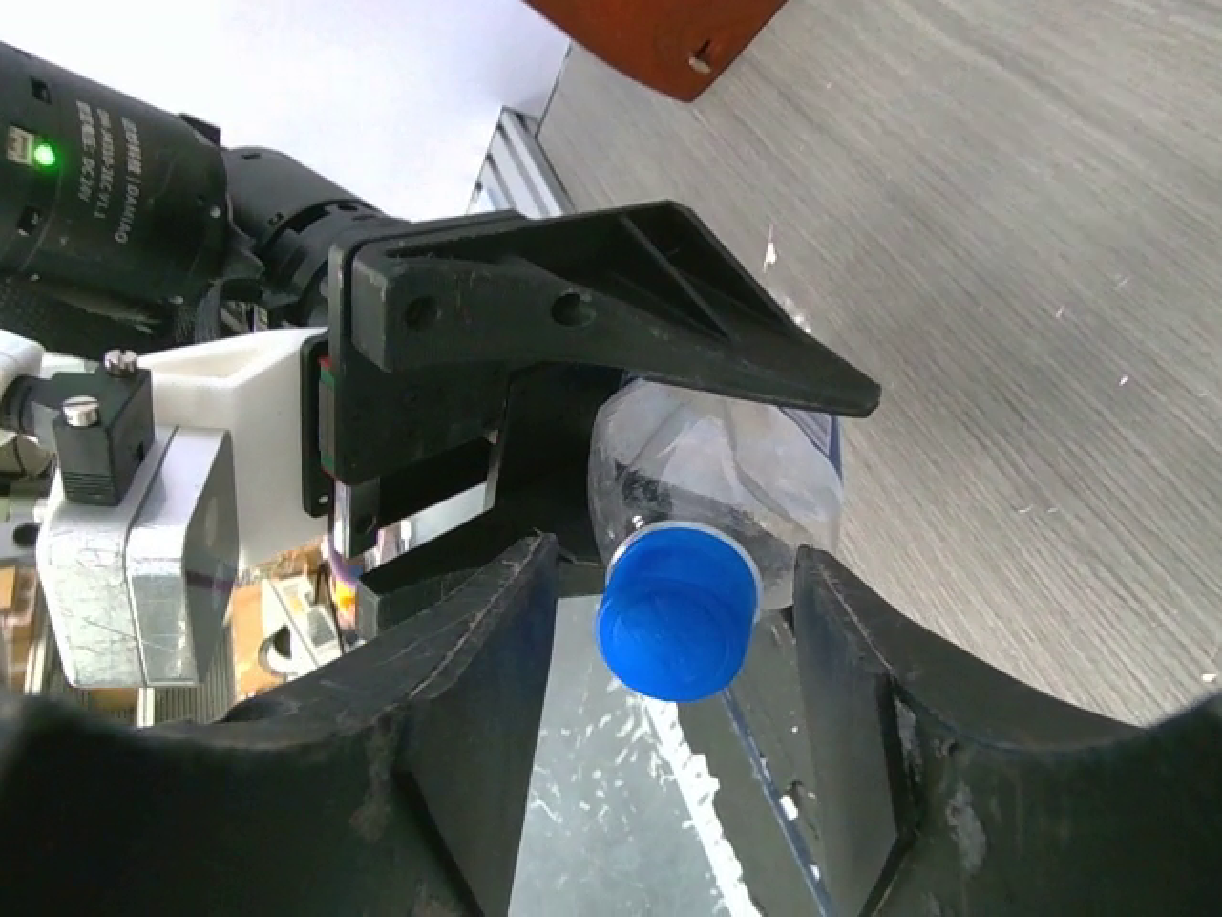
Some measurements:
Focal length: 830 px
The estimated width of the blue cap at <680, 600> is 2.9 cm.
Looking at the bottle at <715, 469> and the blue cap at <680, 600>, what sits nearer the lens is the blue cap.
